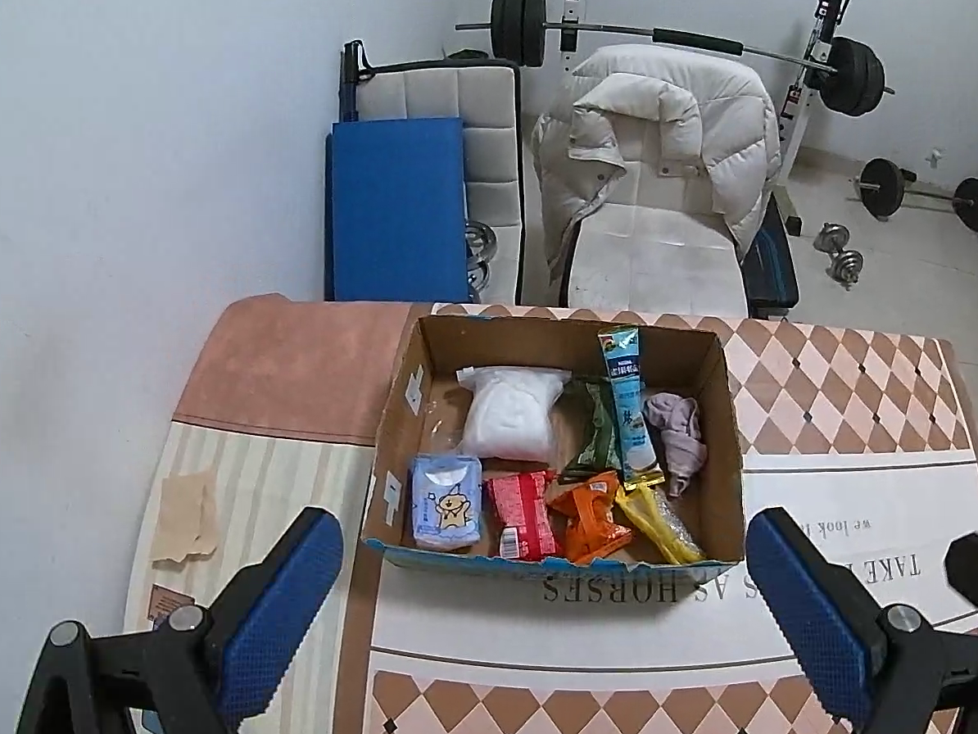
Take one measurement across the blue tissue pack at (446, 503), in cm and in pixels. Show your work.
Physical size ≈ 7.1 cm
Opposite edges: (410, 503), (482, 503)
Size in pixels = 482 - 410 = 72 px
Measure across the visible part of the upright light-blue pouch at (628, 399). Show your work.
Physical size ≈ 15.4 cm
Opposite edges: (617, 329), (641, 477)
Size in pixels = √((641 - 617)² + (477 - 329)²) = 150 px
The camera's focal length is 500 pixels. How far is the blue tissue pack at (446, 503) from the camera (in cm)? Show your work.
Distance = focal length × physical size / size in pixels = 500 × 7.1 / 72 = 49.3 cm
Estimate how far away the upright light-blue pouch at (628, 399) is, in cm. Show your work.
Distance = focal length × physical size / size in pixels = 500 × 15.4 / 150 = 51.3 cm
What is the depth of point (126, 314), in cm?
43.8
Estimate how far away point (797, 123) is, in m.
1.687
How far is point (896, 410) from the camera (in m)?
0.574
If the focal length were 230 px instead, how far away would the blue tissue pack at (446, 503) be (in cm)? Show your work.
Distance = focal length × physical size / size in pixels = 230 × 7.1 / 72 = 22.7 cm
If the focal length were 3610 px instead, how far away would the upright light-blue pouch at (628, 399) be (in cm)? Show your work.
Distance = focal length × physical size / size in pixels = 3610 × 15.4 / 150 = 370.6 cm
